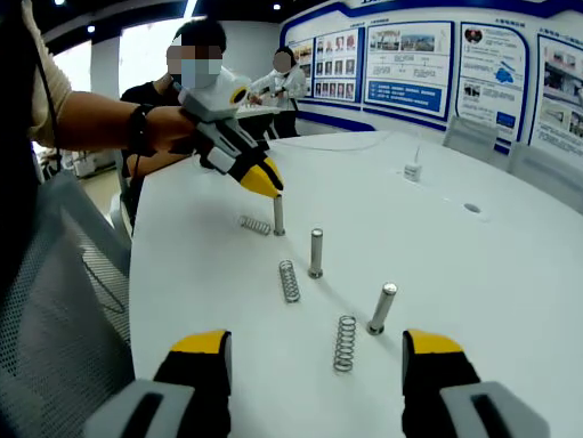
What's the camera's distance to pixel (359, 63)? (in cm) about 242.5 cm
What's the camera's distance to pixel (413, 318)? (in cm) about 19.9 cm
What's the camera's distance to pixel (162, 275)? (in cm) about 26.1 cm
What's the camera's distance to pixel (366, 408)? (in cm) about 13.0 cm
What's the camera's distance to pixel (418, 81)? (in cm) about 185.0 cm
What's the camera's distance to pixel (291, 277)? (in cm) about 25.0 cm
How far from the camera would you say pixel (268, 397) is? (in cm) about 14.4 cm
